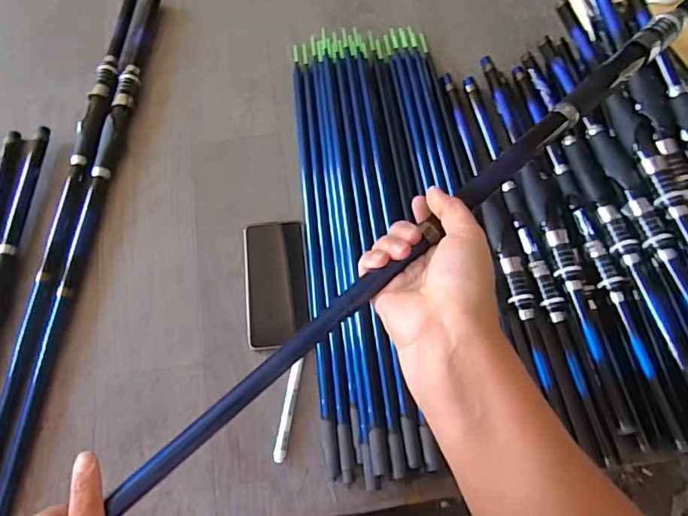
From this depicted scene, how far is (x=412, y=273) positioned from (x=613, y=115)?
422 mm

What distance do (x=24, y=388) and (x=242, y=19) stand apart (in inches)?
24.07

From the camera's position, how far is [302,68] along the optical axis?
2.451 ft

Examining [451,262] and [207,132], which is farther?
[207,132]

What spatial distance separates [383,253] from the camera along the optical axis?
34.8cm

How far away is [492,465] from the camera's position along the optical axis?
28.7 cm

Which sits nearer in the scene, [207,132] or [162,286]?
[162,286]

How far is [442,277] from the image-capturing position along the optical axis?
11.80 inches

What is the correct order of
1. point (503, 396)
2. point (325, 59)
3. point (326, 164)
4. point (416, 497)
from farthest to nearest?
point (325, 59)
point (326, 164)
point (416, 497)
point (503, 396)

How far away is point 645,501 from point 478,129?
3.663 feet

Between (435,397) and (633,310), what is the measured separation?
0.387m

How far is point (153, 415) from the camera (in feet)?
1.792

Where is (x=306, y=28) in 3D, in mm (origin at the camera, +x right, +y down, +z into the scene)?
(-59, -357, 781)

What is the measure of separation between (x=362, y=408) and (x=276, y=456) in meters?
0.104

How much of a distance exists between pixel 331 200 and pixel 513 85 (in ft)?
1.045

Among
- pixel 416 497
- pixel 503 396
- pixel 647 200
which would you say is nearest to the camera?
pixel 503 396

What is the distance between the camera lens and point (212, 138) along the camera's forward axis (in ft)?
2.283

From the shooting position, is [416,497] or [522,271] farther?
[522,271]

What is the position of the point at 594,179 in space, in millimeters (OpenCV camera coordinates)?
(295, -93, 615)

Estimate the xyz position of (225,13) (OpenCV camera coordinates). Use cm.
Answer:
(-18.9, -39.0, 79.3)

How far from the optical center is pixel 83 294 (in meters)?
0.589

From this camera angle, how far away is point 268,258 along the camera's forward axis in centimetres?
61.7

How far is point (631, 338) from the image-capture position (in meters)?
0.555
